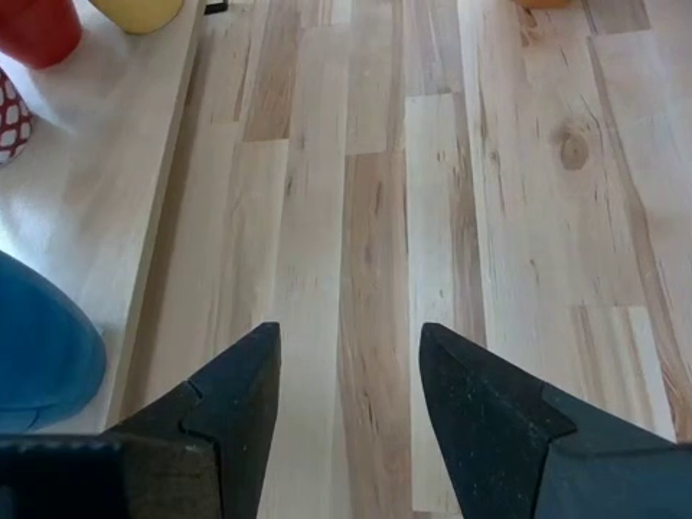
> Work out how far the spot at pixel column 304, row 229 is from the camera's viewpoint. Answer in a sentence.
The estimated depth of the spot at pixel column 304, row 229 from the camera is 12.7 in.
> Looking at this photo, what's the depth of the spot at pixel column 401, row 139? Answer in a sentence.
The spot at pixel column 401, row 139 lies at roughly 13.5 in from the camera.
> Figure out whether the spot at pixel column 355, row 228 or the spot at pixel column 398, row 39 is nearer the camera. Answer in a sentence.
Between the spot at pixel column 355, row 228 and the spot at pixel column 398, row 39, the nearer to the camera turns out to be the spot at pixel column 355, row 228.
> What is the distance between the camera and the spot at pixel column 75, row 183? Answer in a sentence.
The spot at pixel column 75, row 183 lies at roughly 12.2 in from the camera.
